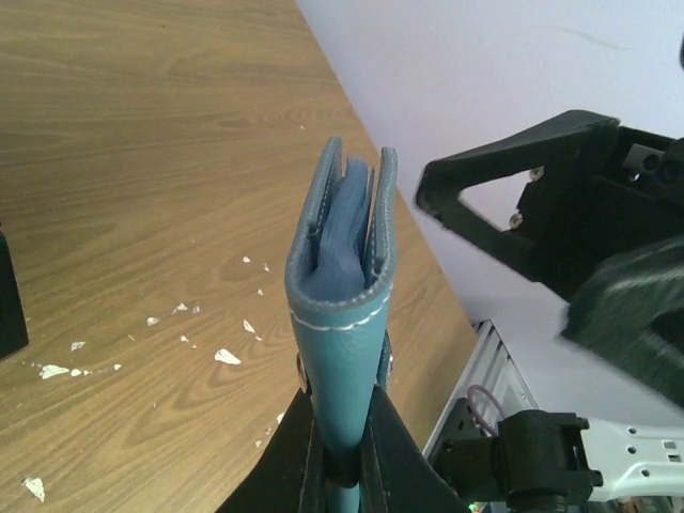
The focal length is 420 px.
How far is point x=59, y=102 from me, looking through this camera? Answer in centimeters. A rough figure will do.
30
What's the depth to point x=472, y=20? Answer in centimeters. A rough figure will do.
58
For point x=271, y=92 and point x=528, y=428, whose distance to the camera is larger?
point x=271, y=92
Estimate the camera's range to point x=149, y=257. Answer in centimeters. A rough figure will do.
31
